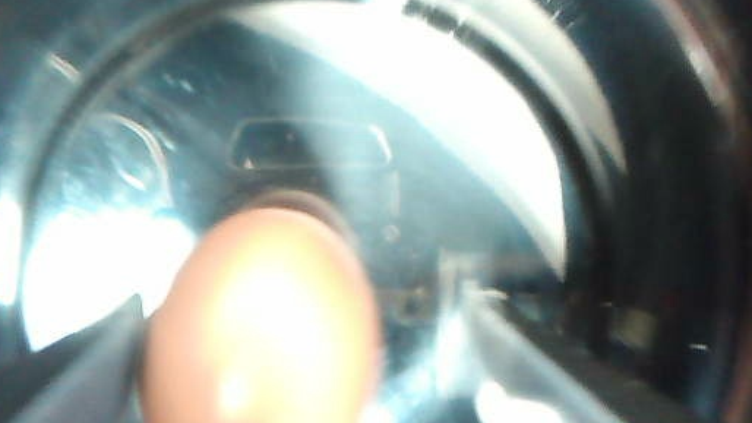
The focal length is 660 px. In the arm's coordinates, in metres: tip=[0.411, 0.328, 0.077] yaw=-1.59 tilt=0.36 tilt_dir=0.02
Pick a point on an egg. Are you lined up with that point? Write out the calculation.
Egg: at (261, 363)
Going straight down, the gripper lands at: (318, 303)
Offset right in the image: about -0.008 m
Offset up in the image: about -0.001 m
Image right, in the arm's axes = (cos(yaw), sin(yaw)) = (cos(-1.59), sin(-1.59)) = (-0.019, -1.000)
Image up, in the arm's axes = (-sin(yaw), cos(yaw)) = (1.000, -0.019)
Move = offset right * image right + offset up * image up = -0.008 * (-0.019, -1.000) + (-0.001) * (1.000, -0.019) = (-0.001, 0.008) m
Target = tip + move = (0.411, 0.328) + (-0.001, 0.008) = (0.410, 0.336) m
Distance to move = sqrt((-0.001)^2 + 0.008^2) = 0.008 m
Lined up (within 0.02 m)? 0.008 < 0.02, so yes
